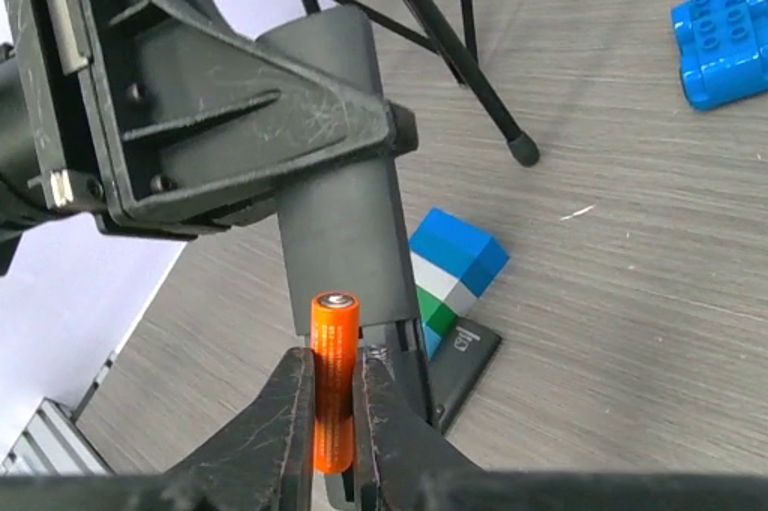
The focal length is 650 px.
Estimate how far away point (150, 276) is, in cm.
80.7
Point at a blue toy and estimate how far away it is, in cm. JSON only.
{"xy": [722, 23], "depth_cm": 41.4}
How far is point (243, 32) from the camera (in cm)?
79.0
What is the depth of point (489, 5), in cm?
62.0
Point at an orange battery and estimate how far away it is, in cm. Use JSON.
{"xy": [333, 310], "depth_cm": 13.7}
